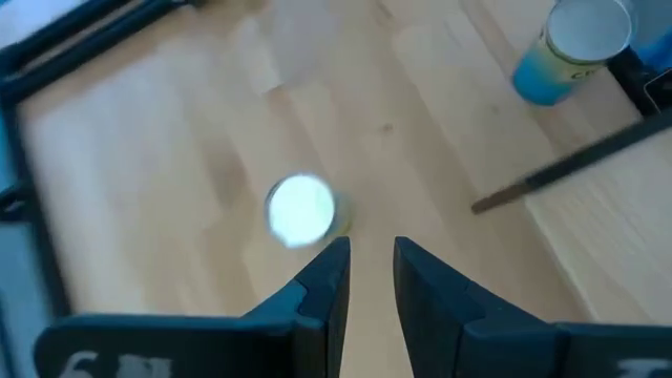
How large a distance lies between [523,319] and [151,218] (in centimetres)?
48.0

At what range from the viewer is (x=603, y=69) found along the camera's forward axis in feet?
1.231

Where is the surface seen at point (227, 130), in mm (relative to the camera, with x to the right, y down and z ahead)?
(-147, -82, 447)

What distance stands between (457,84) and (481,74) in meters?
0.030

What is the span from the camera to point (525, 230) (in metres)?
0.364

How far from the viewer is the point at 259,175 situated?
429 mm

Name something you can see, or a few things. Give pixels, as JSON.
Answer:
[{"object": "can", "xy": [301, 208]}]

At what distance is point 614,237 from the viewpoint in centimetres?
21.6

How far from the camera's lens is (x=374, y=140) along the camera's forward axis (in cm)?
40.9

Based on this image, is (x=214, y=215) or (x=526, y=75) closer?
(x=526, y=75)

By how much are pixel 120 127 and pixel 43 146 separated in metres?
0.131

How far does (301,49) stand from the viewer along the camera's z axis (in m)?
0.446

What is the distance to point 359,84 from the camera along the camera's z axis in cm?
42.3

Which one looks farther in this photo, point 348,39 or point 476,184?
point 348,39

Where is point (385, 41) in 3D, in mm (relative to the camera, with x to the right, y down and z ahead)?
(59, -190, 426)

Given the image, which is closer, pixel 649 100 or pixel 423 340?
pixel 423 340

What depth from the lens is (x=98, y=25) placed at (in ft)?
1.665

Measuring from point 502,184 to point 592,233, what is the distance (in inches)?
6.37
